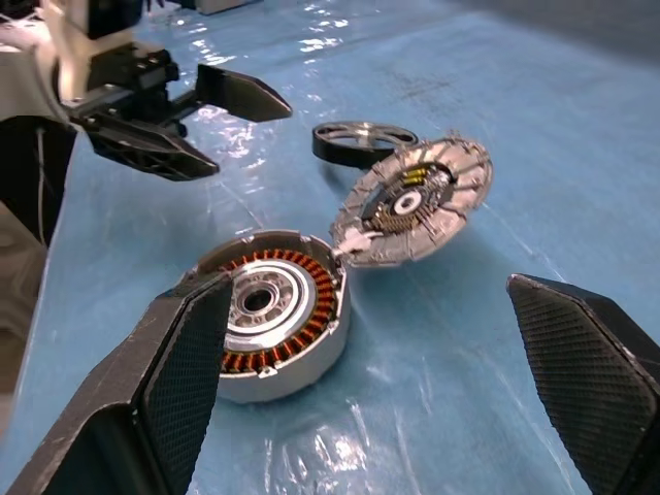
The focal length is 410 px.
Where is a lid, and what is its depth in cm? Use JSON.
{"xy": [410, 203], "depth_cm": 22.1}
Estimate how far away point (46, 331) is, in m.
0.257
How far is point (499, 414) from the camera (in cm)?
17.7
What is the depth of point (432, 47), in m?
0.503
